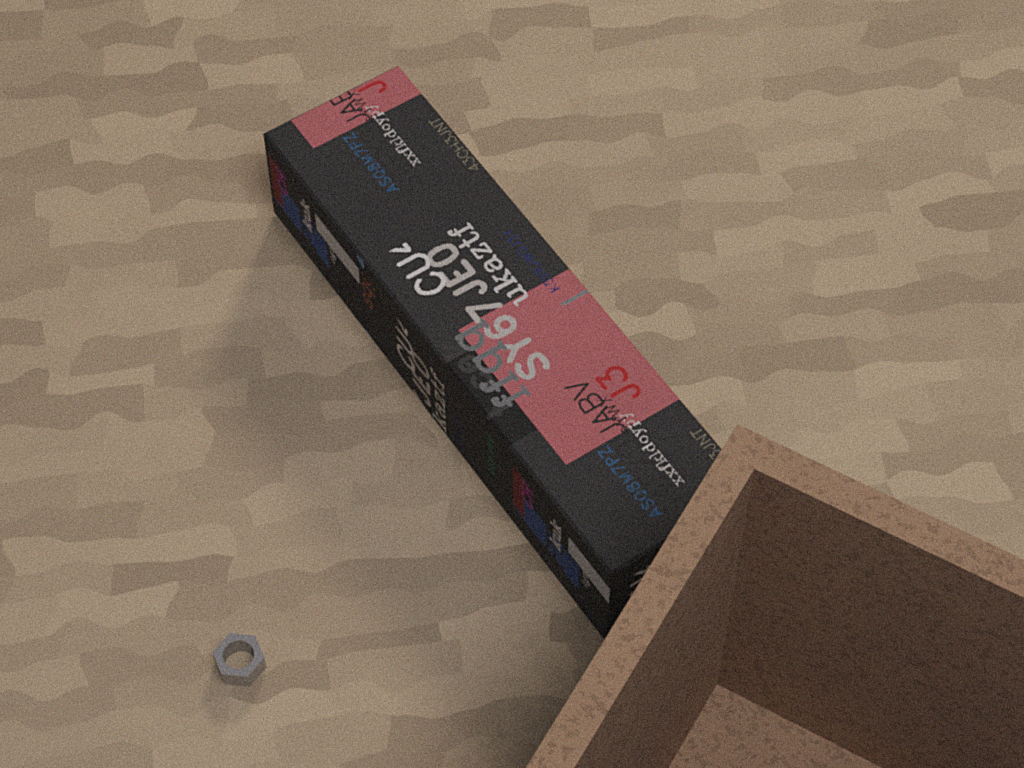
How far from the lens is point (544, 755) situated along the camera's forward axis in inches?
20.28

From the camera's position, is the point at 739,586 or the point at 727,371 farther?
the point at 727,371

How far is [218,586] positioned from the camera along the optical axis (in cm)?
67.3

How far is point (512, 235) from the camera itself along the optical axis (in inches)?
27.20

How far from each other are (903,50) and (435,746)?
295 mm

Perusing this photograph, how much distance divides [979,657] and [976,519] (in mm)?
123

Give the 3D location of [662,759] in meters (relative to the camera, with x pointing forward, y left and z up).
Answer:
(0.623, -0.040, -0.100)

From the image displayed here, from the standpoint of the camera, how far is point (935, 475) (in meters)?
0.69

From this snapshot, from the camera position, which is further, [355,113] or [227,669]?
[355,113]

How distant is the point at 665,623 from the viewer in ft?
1.76

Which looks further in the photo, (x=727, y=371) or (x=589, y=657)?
(x=727, y=371)

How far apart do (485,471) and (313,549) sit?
0.06 m

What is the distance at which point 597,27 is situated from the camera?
2.590ft

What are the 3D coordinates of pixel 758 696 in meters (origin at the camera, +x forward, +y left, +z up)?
(0.646, -0.068, -0.086)

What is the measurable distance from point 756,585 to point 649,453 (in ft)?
0.21

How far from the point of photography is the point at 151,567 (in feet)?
2.22

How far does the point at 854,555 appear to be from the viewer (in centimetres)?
56.2
